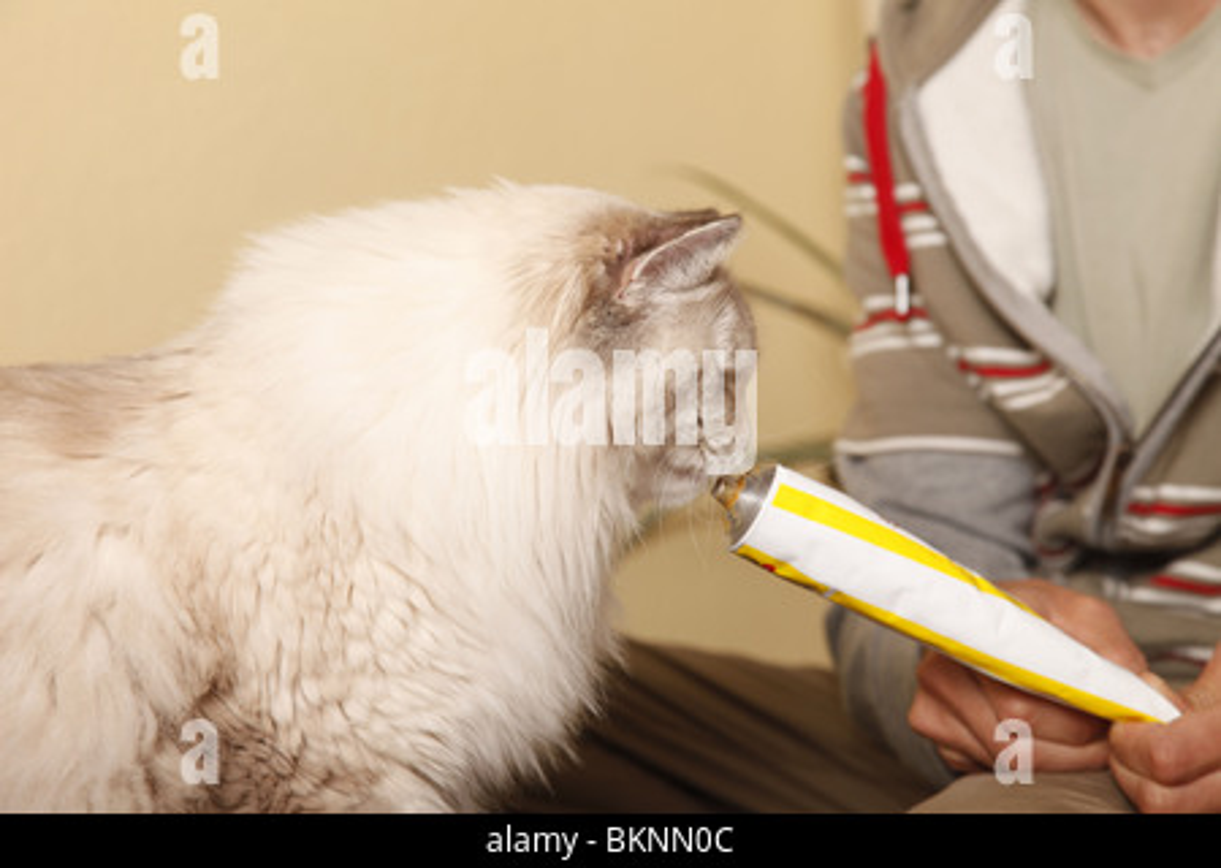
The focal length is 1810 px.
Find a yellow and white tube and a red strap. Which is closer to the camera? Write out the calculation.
Yellow and white tube: at (921, 592), depth ≈ 53.7 cm
Red strap: at (885, 183), depth ≈ 73.5 cm
Depths: 53.7 < 73.5
Closer to the camera: yellow and white tube
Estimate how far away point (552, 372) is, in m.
0.549
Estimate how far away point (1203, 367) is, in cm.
65.8
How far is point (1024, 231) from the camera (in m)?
0.705
